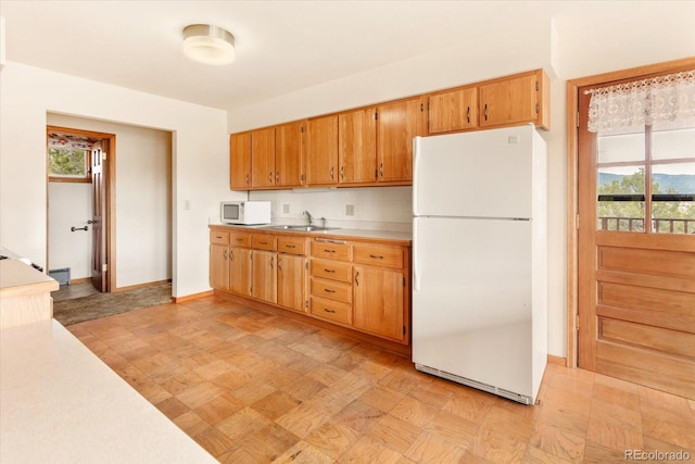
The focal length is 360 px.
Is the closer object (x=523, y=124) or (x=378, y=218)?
(x=523, y=124)

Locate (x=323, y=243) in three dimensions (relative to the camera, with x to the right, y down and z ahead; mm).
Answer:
(-227, 111, 3342)

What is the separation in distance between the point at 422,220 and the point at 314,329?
1651 mm

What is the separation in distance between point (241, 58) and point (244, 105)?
57.6 inches

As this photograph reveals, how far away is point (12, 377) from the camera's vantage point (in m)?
0.82

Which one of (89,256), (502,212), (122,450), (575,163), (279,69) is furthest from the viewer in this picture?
(89,256)

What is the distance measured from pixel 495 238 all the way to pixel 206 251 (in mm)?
3651

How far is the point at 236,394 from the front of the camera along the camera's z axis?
7.45 ft

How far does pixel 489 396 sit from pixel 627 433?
689mm

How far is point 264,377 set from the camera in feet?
8.20

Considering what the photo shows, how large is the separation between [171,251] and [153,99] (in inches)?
95.1

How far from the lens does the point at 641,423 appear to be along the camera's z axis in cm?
198

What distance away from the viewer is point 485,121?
8.56 feet

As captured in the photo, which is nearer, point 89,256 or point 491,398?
point 491,398

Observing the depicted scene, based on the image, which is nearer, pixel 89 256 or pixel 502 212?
pixel 502 212

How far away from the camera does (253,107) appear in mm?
4344

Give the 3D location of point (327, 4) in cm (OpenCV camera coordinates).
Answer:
(-12, -140, 223)

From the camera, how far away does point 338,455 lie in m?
1.74

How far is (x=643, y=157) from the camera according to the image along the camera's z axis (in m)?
2.36

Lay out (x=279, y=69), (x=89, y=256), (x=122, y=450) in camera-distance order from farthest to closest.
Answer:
(x=89, y=256) > (x=279, y=69) > (x=122, y=450)

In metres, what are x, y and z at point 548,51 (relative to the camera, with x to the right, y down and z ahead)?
(1.31, -1.18, 2.35)

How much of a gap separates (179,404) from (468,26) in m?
3.07

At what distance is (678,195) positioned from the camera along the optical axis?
226cm
